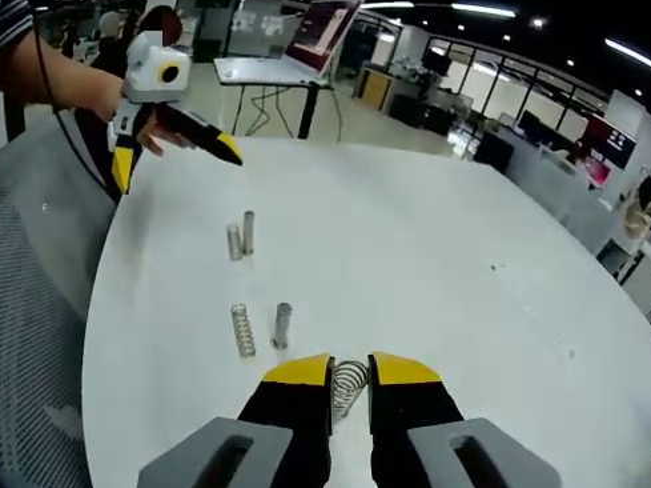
Give me the range from the camera to the spot at (498, 167). Measure in centimeters. Approximately 389.9 centimetres
Tell me the distance from the camera to the spot at (421, 184). Measure in centimeters. Approximately 65.1 centimetres
How far into the scene is the spot at (160, 218), counting from the camera (centimeters)? Approximately 35.3 centimetres
Not the pixel distance, the real one: how far is the spot at (538, 35) from the spot at (408, 314) (centimeters)? Approximately 574.0 centimetres
Estimate how far from the lens the spot at (538, 35) is. Measure in centimeters. Approximately 279.9 centimetres
Is the spot at (418, 64) located more distant from the camera compared to the spot at (408, 314)? Yes
